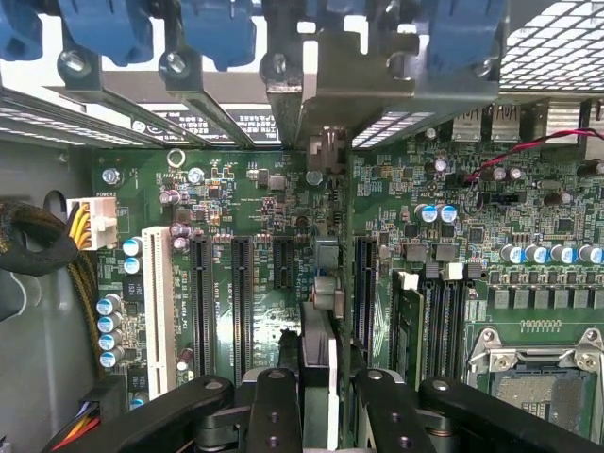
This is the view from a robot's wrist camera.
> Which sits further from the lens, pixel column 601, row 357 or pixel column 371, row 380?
Pixel column 601, row 357.
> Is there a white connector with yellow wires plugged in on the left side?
Yes, a white connector with yellow wires is plugged in on the left.
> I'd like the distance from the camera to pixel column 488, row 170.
18 centimetres.
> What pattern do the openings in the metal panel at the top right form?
Mesh
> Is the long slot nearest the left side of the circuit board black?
No
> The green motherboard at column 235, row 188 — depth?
18 centimetres.
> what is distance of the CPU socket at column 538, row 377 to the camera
20 centimetres.
